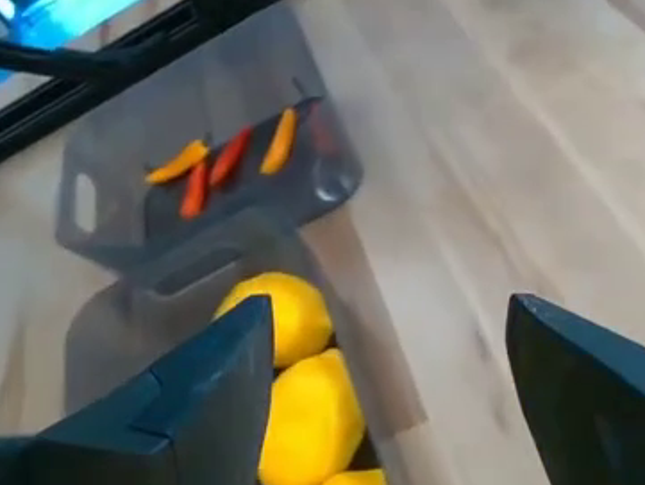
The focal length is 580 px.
Depth of the spot at <220, 385> from the viewer? (in cm) Digits only.
7.4
Depth of the spot at <624, 99> from the viewer? (in cm) Digits only.
34.0
Tell me which of the spot at <620, 126> and the spot at <13, 323> is more distant from the lens.
spot at <13, 323>
Determine the distance from the spot at <86, 229> to the spot at <629, 315>. (in cm) Digits only.
33.5
